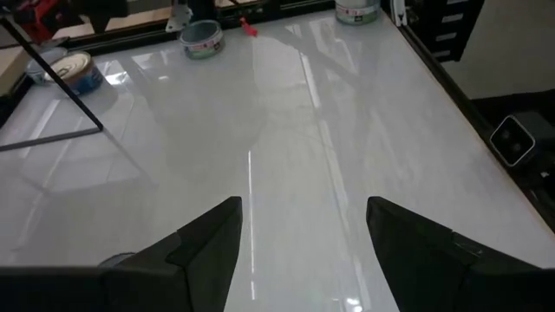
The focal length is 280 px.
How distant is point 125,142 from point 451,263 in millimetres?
450

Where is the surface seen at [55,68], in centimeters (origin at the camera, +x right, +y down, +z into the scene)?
(-40.3, -16.4, 50.0)

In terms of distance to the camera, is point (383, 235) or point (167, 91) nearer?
point (383, 235)

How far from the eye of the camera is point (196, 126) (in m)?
0.417

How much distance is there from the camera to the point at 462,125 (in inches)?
13.89

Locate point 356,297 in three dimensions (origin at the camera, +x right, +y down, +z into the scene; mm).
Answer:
(70, 126, 253)

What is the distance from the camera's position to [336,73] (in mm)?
451

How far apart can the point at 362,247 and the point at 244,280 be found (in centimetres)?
12.2

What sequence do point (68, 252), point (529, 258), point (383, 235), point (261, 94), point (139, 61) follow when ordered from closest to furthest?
point (383, 235) → point (529, 258) → point (68, 252) → point (261, 94) → point (139, 61)

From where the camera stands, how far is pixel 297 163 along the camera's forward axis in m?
0.353

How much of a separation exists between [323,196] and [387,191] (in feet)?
0.231

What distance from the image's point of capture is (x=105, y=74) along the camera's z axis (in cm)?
54.5

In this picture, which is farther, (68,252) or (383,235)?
(68,252)

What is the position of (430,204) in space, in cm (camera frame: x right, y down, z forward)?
(16.0, 4.8, 29.6)

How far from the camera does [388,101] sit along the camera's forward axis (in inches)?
15.57

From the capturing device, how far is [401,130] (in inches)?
14.24

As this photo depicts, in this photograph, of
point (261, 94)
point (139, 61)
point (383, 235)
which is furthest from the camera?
point (139, 61)

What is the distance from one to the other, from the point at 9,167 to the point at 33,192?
87 millimetres

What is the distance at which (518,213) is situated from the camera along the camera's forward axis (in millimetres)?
277

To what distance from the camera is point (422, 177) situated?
316 millimetres

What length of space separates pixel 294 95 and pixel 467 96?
9.47 inches

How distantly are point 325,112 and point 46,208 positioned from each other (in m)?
0.395

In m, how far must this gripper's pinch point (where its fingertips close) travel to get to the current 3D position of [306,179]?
0.228

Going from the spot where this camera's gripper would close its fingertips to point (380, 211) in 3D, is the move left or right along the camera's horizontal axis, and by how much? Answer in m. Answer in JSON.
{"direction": "right", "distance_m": 0.023}

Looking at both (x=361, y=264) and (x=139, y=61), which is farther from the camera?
(x=139, y=61)

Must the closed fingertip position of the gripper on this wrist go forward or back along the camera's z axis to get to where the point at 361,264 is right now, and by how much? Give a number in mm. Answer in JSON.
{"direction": "forward", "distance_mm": 160}

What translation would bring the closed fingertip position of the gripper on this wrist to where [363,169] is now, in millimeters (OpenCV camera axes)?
(90, -7, 224)
